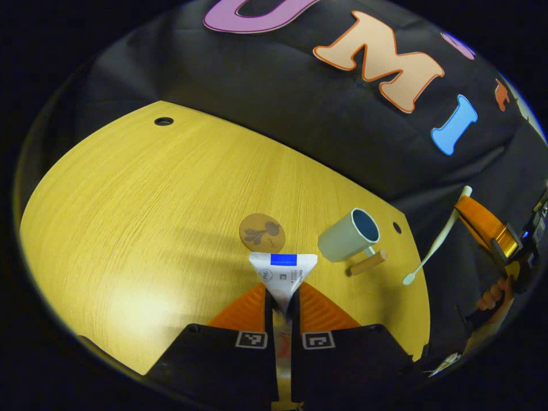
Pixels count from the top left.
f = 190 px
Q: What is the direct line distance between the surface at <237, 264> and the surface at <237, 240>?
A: Straight line: 1.8 inches.
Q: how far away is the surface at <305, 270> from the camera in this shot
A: That's 4.3 inches.
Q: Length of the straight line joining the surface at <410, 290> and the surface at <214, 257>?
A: They're about 20.3 inches apart.
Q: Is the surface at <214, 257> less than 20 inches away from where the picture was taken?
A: Yep.
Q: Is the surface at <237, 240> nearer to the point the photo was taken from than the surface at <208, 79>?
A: Yep.
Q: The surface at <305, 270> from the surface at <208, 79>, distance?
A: 22.5 inches
